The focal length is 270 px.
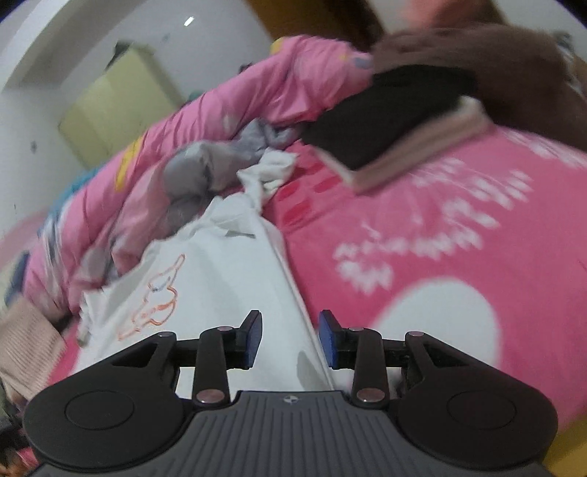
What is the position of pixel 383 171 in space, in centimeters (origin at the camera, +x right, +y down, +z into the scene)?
(10.6, -9.2, 29.3)

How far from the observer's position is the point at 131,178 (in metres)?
0.606

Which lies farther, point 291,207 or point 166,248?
point 166,248

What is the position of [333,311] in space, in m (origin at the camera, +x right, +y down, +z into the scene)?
(0.033, 0.047, 0.212)

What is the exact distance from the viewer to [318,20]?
175.2 cm

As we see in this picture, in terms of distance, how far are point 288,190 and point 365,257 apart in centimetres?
25.8

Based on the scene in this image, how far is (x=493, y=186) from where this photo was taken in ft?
0.664

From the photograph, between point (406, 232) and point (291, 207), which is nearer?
point (406, 232)

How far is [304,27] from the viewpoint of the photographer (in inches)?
68.42

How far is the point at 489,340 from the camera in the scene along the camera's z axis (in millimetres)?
126

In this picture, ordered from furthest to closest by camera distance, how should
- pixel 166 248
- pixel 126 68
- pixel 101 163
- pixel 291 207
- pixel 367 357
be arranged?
pixel 101 163 > pixel 126 68 > pixel 166 248 > pixel 291 207 > pixel 367 357

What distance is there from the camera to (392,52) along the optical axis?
38.6cm

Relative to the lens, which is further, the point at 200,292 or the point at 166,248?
the point at 166,248

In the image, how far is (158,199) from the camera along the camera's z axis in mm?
579

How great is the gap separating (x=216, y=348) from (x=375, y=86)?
1.702 ft

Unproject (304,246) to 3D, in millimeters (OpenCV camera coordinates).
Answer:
(15, -6, 304)

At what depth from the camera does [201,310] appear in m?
0.300

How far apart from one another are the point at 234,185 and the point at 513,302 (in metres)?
0.589

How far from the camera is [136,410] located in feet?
0.152

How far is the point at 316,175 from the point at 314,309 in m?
0.288

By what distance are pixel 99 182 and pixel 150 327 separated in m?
0.509

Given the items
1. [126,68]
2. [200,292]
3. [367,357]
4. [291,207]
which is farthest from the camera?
[126,68]

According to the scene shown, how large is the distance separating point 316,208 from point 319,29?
236.5cm
